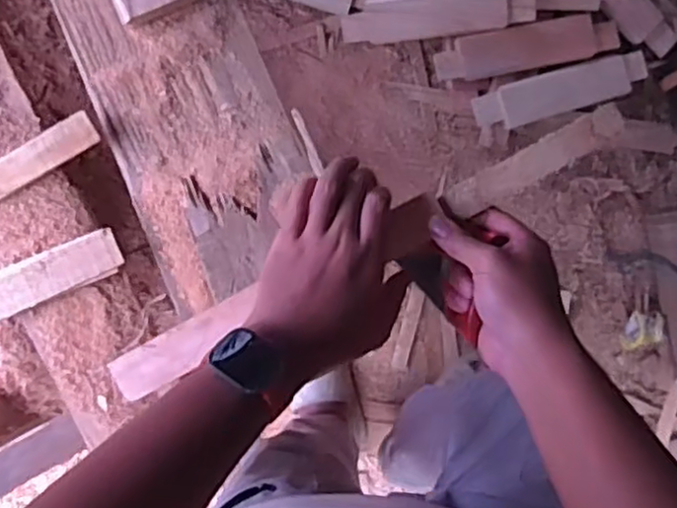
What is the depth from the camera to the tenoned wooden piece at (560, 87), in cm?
132.5
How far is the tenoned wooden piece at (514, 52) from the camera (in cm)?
130.4
